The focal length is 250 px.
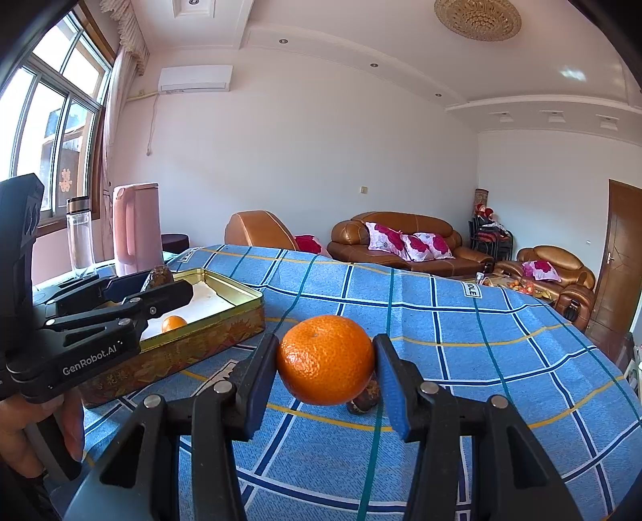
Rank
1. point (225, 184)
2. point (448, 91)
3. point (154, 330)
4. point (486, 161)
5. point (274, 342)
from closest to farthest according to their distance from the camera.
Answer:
point (274, 342)
point (154, 330)
point (225, 184)
point (448, 91)
point (486, 161)

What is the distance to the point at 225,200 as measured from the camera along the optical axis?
2.30 m

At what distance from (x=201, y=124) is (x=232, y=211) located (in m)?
1.02

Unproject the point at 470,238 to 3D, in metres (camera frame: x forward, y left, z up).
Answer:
(3.578, -2.445, 0.634)

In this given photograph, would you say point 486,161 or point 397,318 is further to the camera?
point 486,161

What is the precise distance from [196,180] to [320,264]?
230.2cm

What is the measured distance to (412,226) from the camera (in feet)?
9.63

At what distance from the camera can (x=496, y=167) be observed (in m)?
3.23

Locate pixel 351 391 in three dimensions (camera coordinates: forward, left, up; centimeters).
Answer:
(9.4, -1.2, -4.8)

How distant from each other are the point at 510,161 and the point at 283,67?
12.290 feet

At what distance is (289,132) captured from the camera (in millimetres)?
2321

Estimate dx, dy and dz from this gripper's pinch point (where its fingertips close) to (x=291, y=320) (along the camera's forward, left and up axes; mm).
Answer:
(227, 49, -29)

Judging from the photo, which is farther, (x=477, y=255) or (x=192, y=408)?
(x=477, y=255)

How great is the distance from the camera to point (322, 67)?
7.063ft

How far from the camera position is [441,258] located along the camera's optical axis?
264.6cm

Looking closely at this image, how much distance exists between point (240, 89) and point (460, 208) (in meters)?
3.68

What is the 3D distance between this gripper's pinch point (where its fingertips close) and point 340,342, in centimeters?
2.9

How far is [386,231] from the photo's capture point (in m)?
2.51

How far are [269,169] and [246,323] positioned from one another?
2.44 m

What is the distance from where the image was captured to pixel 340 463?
0.15m

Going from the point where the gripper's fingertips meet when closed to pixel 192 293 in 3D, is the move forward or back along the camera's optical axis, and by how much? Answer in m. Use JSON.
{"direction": "forward", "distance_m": 0.029}

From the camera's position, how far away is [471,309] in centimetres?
35.4

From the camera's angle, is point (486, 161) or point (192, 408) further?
point (486, 161)

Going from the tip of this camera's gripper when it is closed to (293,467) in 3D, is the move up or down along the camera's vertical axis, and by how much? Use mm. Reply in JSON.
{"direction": "down", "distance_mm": 104}

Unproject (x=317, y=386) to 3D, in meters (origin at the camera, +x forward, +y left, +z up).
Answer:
(0.092, 0.003, -0.044)

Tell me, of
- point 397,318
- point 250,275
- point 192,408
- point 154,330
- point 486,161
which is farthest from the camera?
point 486,161

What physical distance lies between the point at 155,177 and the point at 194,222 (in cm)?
66.3
